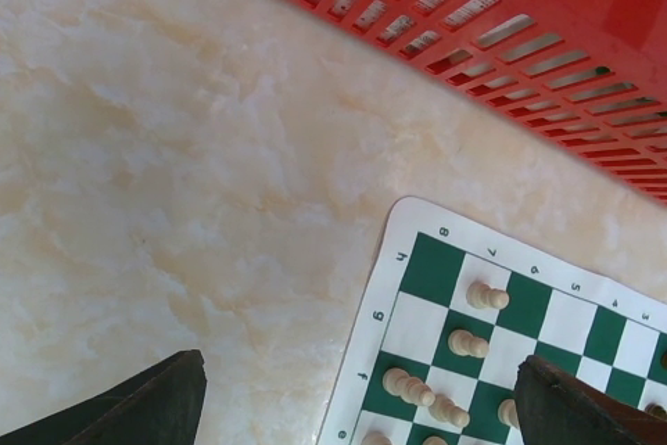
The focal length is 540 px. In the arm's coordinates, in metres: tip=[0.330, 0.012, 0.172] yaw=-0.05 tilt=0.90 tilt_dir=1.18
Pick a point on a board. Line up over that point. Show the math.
Board: at (605, 333)
Spot straight below the gripper: (246, 326)
Offset right in the image ≈ 0.256 m
Offset up in the image ≈ -0.014 m
Image right, in the arm's axes = (cos(yaw), sin(yaw)) = (cos(-0.05), sin(-0.05)) = (0.999, -0.050)
Image up, in the arm's axes = (-sin(yaw), cos(yaw)) = (0.050, 0.999)
Move = offset right × image right + offset up × image up = 0.256 × (0.999, -0.050) + (-0.014) × (0.050, 0.999) = (0.255, -0.027) m
Goal = tip + move = (0.330, 0.012) + (0.255, -0.027) = (0.585, -0.015) m
Distance to move = √(0.255² + (-0.027)²) = 0.256 m
Already lined up (within 0.02 m)? 0.256 ≥ 0.02, so no
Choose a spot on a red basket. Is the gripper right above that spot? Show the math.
Red basket: at (648, 70)
Spot straight below the gripper: (246, 326)
Offset right in the image ≈ 0.142 m
Offset up in the image ≈ 0.111 m
Image right, in the arm's axes = (cos(yaw), sin(yaw)) = (cos(-0.05), sin(-0.05)) = (0.999, -0.050)
Image up, in the arm's axes = (-sin(yaw), cos(yaw)) = (0.050, 0.999)
Move = offset right × image right + offset up × image up = 0.142 × (0.999, -0.050) + 0.111 × (0.050, 0.999) = (0.147, 0.104) m
Goal = tip + move = (0.330, 0.012) + (0.147, 0.104) = (0.477, 0.116) m
Distance to move = √(0.147² + 0.104²) = 0.180 m
Lined up (within 0.02 m)? 0.180 ≥ 0.02, so no
